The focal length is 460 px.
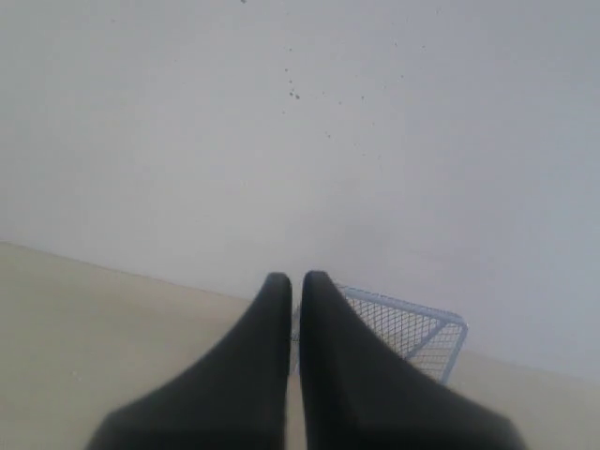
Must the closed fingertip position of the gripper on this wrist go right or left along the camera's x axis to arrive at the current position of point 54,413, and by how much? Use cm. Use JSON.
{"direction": "left", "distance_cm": 21.1}

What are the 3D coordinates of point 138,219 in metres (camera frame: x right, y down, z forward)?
(-0.229, 0.022, 0.664)

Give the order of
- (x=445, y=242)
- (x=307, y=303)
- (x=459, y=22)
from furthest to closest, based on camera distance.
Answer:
(x=445, y=242) > (x=459, y=22) > (x=307, y=303)

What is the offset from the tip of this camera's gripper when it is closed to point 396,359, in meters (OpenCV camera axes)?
(0.015, -0.006, -0.043)

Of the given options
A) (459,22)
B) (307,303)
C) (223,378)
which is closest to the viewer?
(223,378)

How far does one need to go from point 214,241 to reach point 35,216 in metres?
0.25

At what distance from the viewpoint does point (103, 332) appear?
0.54 meters

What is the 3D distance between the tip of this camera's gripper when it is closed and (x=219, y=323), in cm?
55.0

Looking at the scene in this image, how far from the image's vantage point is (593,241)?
71.4 centimetres

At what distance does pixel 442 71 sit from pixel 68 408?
22.54 inches

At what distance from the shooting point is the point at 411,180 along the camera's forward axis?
675 mm

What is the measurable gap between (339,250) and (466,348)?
0.30 m

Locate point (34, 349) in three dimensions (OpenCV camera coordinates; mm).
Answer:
(-267, 147, 471)

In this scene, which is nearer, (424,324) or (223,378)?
(223,378)

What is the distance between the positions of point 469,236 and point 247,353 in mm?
694

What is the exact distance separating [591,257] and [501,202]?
17.7 centimetres

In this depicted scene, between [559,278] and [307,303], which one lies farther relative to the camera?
[559,278]

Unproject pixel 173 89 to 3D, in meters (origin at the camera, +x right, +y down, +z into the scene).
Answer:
(-0.164, -0.151, 0.610)

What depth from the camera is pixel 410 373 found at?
0.07 meters

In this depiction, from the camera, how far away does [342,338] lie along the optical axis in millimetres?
82

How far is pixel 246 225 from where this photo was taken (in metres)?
0.68

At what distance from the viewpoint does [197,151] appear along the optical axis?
2.095 feet

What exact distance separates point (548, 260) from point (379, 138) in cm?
34.2

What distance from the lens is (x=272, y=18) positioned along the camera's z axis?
59.1cm

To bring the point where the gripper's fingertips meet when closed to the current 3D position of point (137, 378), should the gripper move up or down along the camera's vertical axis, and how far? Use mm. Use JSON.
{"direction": "down", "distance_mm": 148}

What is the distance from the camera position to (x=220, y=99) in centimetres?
61.9

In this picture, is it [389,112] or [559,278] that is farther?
[559,278]
